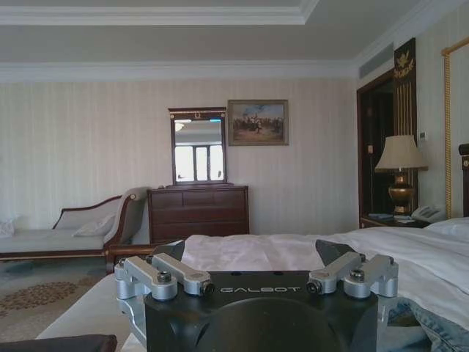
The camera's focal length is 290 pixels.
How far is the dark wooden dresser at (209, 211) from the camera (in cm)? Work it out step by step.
True size: about 114.5 cm
Edges: (149, 215), (248, 210)
Size in the image = sqrt((248 - 149)^2 + (215 - 210)^2) = 99 px
Depth = focal length * true size / size in the image = 290 * 114.5 / 99 = 335.4 cm
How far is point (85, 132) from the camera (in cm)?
370.9
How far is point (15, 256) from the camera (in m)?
2.984
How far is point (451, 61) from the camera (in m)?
2.331
